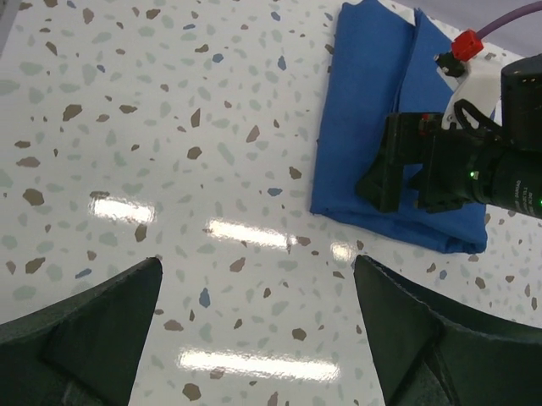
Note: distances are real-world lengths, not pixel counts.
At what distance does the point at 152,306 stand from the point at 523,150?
0.267m

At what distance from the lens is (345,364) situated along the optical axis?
410 millimetres

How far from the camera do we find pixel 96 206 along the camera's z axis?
0.357 meters

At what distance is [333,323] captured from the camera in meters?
0.415

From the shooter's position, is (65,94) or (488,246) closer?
(65,94)

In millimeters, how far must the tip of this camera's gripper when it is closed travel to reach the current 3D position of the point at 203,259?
248

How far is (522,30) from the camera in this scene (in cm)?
57.8

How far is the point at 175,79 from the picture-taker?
0.407m

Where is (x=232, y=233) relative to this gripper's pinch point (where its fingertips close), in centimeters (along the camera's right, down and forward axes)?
(-4.5, 0.9, 24.8)

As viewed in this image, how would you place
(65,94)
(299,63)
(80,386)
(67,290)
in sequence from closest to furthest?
(80,386), (67,290), (65,94), (299,63)

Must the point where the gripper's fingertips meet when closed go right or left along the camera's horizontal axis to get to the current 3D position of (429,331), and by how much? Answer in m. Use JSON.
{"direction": "right", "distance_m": 0.045}

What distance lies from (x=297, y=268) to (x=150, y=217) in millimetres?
186

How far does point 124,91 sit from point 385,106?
13.13 inches

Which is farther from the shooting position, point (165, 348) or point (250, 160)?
point (250, 160)

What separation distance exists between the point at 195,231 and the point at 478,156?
295 millimetres

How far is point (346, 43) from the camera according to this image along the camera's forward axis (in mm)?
467

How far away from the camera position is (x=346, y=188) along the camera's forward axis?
418mm

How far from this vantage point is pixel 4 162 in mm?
338

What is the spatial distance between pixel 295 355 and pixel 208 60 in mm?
384

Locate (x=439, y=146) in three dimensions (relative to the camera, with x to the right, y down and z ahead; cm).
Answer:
(15.3, -5.5, 30.6)

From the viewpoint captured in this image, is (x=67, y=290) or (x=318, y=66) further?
(x=318, y=66)

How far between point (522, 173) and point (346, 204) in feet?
0.639

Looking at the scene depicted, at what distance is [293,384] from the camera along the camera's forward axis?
38.7 cm

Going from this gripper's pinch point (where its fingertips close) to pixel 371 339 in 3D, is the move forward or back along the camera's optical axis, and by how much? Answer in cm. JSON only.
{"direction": "back", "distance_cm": 2.4}

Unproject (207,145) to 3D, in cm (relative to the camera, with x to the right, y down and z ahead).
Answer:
(-8.4, -7.3, 40.4)

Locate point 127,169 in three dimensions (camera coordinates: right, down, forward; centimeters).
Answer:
(-16.9, -4.1, 37.3)

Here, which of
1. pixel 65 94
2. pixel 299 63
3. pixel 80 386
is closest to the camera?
pixel 80 386
